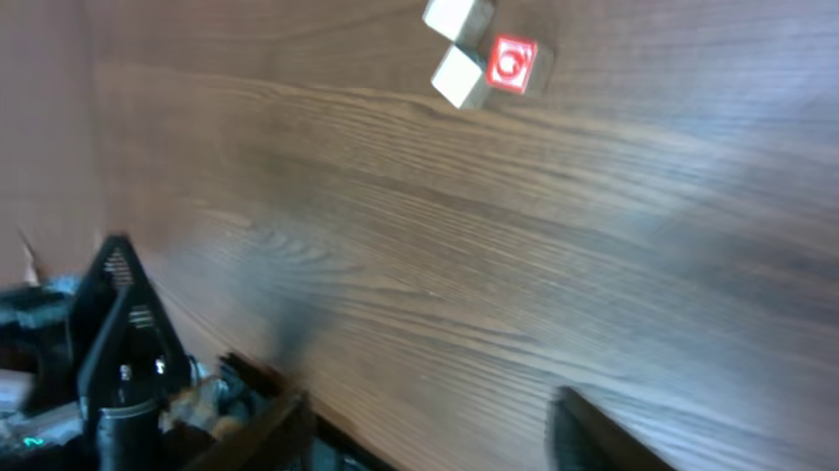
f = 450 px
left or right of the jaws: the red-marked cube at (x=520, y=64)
For alignment with the red-marked cube at (x=520, y=64), the direction of travel is right.
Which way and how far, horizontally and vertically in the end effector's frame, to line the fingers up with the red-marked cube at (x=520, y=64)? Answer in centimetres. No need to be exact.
The sideways and vertical offset from the gripper's axis to the red-marked cube at (x=520, y=64) is 6cm to the right and 6cm up.
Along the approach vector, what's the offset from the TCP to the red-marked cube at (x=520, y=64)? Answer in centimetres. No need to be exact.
The gripper's remaining advance to be level with the red-marked cube at (x=520, y=64) is 23cm.
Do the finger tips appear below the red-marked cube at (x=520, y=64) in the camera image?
Yes.
